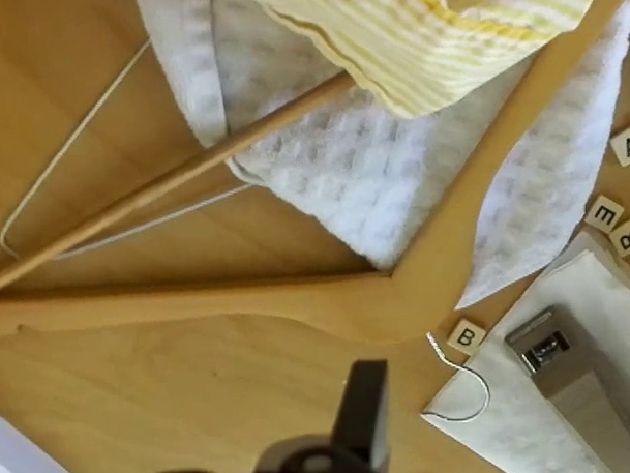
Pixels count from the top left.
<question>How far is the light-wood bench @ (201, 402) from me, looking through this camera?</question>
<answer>46.9 cm</answer>
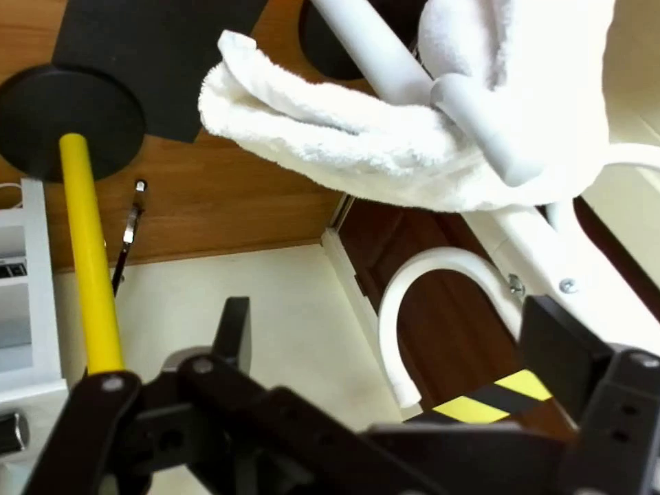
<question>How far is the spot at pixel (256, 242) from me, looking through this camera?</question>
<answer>207.9 cm</answer>
